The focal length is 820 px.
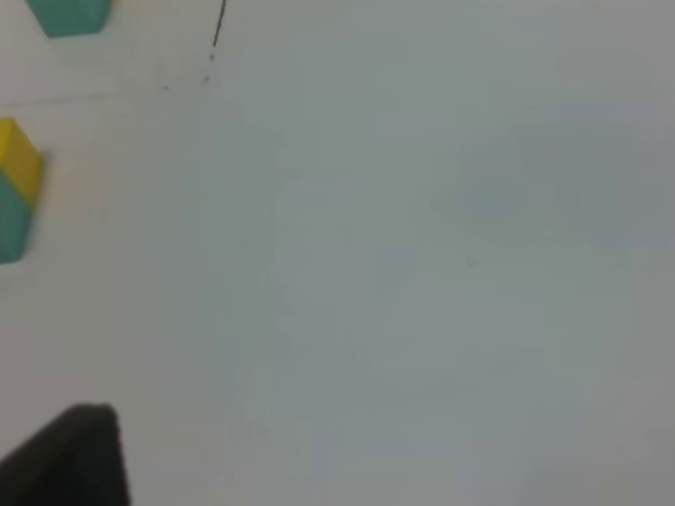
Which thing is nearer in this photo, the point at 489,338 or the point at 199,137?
the point at 489,338

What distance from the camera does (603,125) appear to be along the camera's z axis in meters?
0.460

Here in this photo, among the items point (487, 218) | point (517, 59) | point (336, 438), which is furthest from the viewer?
point (517, 59)

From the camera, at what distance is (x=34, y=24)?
0.612m

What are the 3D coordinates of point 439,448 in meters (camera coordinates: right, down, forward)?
(0.045, 0.087, 0.364)

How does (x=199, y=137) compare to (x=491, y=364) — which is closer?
(x=491, y=364)

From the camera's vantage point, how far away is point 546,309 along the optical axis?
1.298 ft

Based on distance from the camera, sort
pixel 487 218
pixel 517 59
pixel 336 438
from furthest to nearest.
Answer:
pixel 517 59
pixel 487 218
pixel 336 438

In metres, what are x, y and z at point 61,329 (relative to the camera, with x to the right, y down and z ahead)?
(-0.144, 0.040, 0.439)

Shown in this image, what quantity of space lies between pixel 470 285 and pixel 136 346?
0.173 meters

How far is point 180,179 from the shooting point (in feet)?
1.613

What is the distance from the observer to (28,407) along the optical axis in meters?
0.414

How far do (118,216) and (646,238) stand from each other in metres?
0.292

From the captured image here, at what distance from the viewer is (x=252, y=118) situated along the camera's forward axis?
20.22 inches

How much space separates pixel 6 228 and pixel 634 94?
0.366m

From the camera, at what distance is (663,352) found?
373mm

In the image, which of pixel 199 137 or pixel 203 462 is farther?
pixel 199 137

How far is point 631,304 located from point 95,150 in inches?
13.04

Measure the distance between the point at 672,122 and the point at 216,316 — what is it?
0.273m

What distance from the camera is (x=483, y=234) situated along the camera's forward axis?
429 mm

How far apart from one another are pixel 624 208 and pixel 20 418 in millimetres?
321

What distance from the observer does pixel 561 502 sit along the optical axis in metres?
0.341

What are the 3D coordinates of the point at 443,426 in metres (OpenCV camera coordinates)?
(0.048, 0.078, 0.370)
